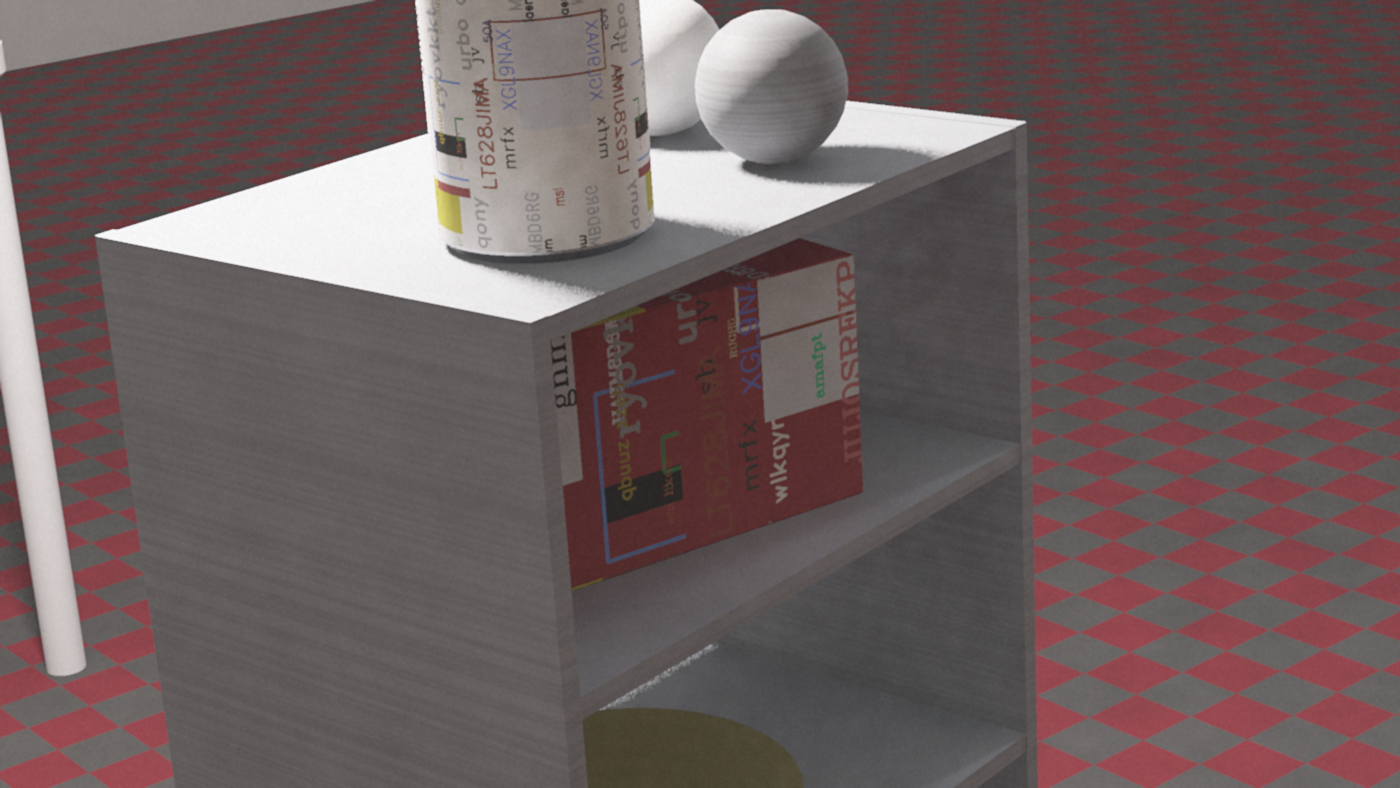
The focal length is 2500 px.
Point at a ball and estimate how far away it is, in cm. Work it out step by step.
Location: (771, 87)
Endpoints: (695, 87), (847, 87)
Size in the image = 847 − 695 = 152 px
True size ≈ 5.6 cm
Distance = focal length × true size / size in the image = 2500 × 5.6 / 152 = 92.1 cm
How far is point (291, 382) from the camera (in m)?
0.848
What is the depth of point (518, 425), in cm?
78.3
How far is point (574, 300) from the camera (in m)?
0.786
